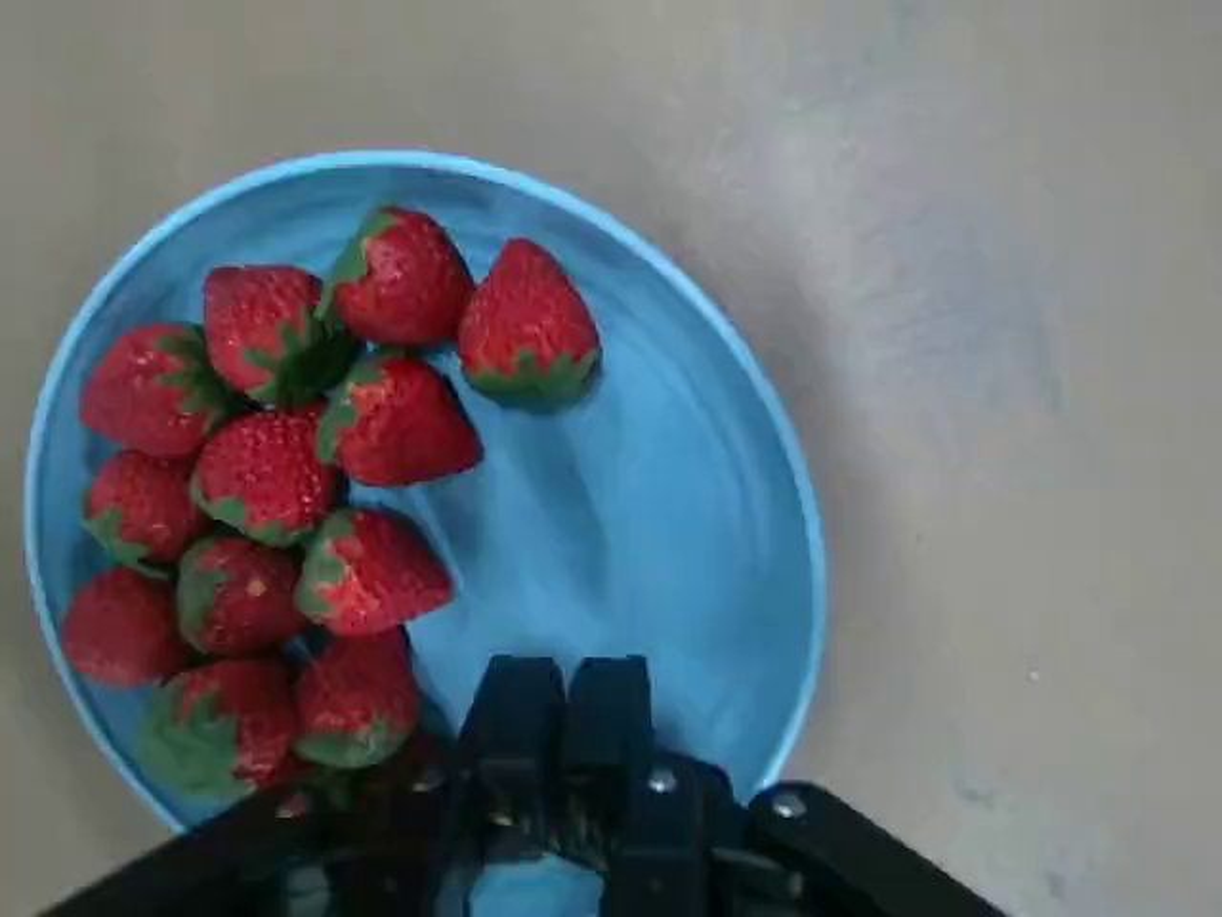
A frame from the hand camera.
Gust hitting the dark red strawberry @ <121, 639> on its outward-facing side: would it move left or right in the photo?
right

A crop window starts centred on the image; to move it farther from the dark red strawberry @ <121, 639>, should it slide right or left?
right

